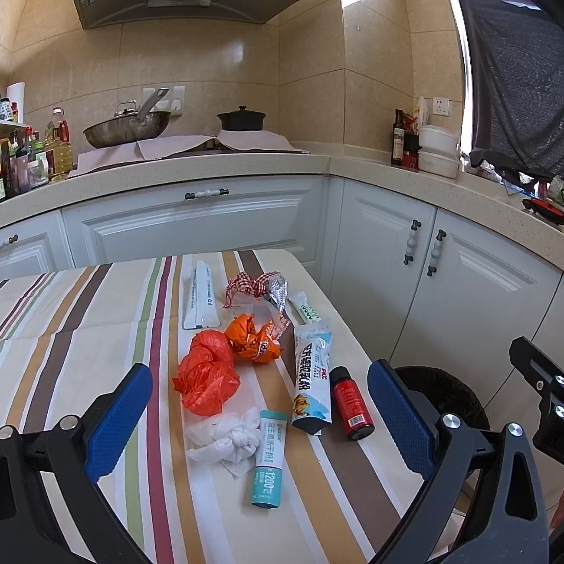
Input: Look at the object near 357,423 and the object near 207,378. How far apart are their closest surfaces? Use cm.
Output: 8.1
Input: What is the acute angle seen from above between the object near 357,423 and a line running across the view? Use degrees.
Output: 77
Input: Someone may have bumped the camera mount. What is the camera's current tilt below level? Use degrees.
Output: 29
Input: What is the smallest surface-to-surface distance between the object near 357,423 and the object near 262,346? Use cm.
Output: 5.2
